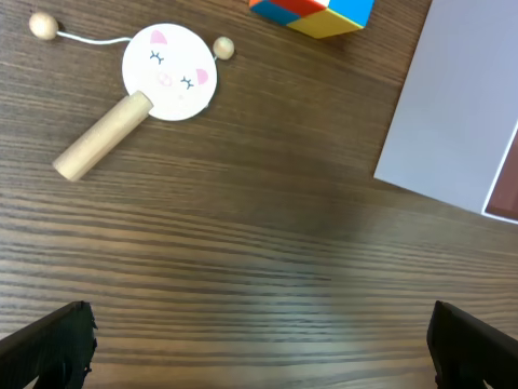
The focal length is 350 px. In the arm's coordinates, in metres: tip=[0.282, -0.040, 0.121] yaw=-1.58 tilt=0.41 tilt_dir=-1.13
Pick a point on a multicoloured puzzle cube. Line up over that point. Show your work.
Multicoloured puzzle cube: pixel (323, 17)
Where the gripper would land: (180, 191)
Error right in the image ≈ 0.073 m
Error up in the image ≈ 0.098 m
Image right, in the arm's axes = (cos(yaw), sin(yaw)) = (cos(-1.58), sin(-1.58)) = (-0.009, -1.000)
Image up, in the arm's axes = (-sin(yaw), cos(yaw)) = (1.000, -0.009)
Move = error right × image right + error up × image up = 0.073 × (-0.009, -1.000) + 0.098 × (1.000, -0.009) = (0.097, -0.074) m
Goal = tip + move = (0.282, -0.040) + (0.097, -0.074) = (0.379, -0.114) m
Distance to move = √(0.097² + (-0.074)²) = 0.122 m
Already lined up (within 0.02 m)? 0.122 ≥ 0.02, so no
